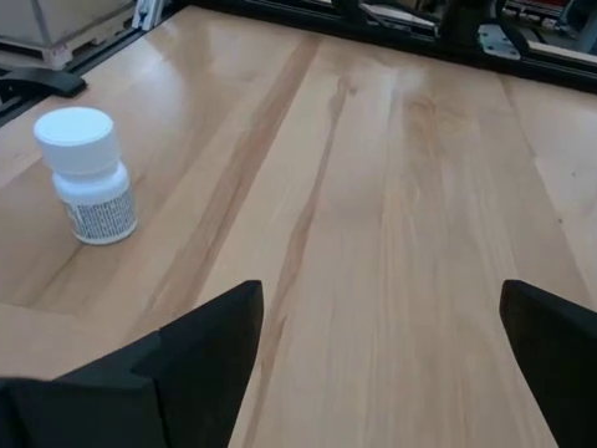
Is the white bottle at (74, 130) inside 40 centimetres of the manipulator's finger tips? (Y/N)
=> Y.
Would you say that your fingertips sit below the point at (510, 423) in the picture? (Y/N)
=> N.
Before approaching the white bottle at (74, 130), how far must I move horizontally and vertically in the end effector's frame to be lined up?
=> 13.7 centimetres left, 3.2 centimetres up.
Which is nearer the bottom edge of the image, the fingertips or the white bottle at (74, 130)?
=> The fingertips.
